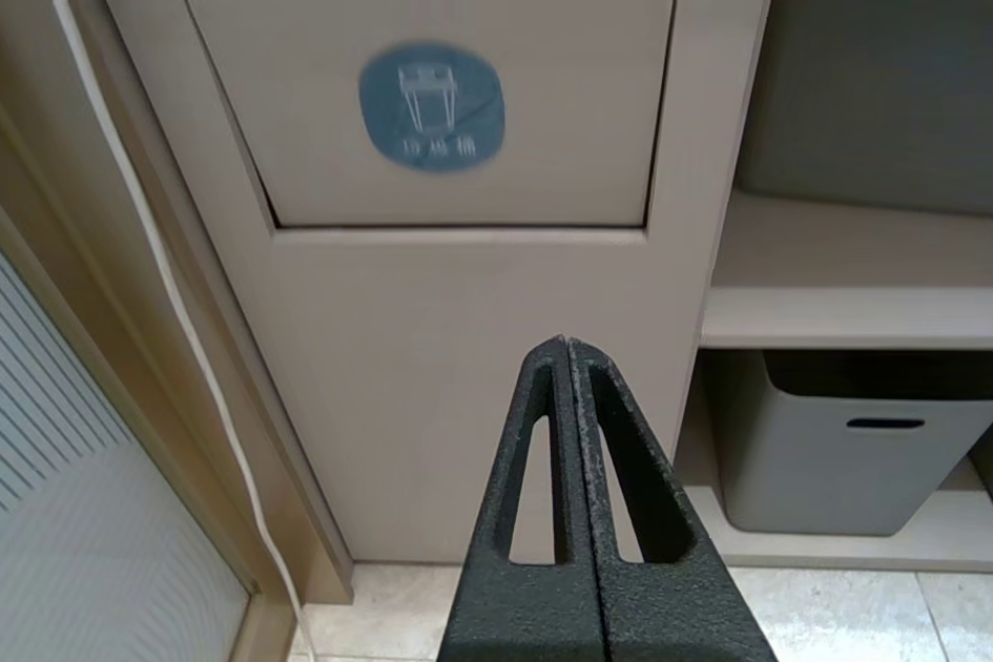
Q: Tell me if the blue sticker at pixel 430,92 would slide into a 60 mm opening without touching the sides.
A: No
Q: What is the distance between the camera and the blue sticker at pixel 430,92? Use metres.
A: Approx. 0.465 m
